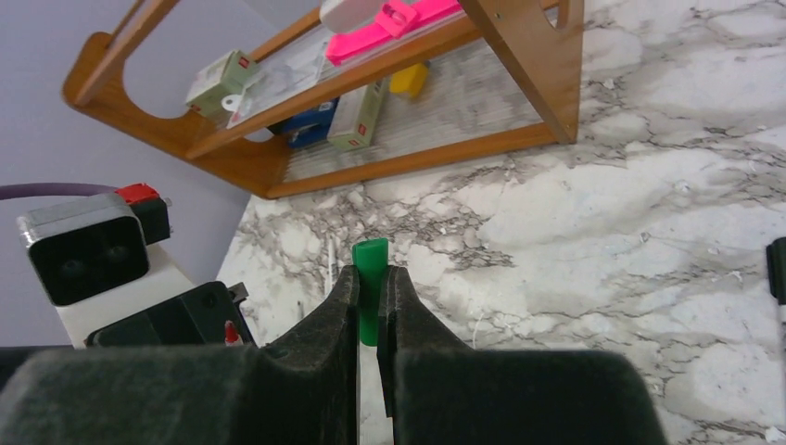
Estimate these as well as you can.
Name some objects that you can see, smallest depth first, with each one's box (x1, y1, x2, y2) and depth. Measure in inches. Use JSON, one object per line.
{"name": "wooden shelf rack", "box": [63, 0, 584, 198], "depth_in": 12.0}
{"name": "white plastic object", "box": [227, 26, 333, 128], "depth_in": 16.7}
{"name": "white green box", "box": [186, 50, 259, 117], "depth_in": 19.7}
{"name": "yellow block", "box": [389, 63, 428, 99], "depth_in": 19.8}
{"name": "white green box", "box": [327, 78, 388, 149], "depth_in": 20.6}
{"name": "blue plastic object", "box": [282, 98, 338, 134], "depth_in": 23.2}
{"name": "blue plastic object", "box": [286, 123, 330, 149], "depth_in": 26.0}

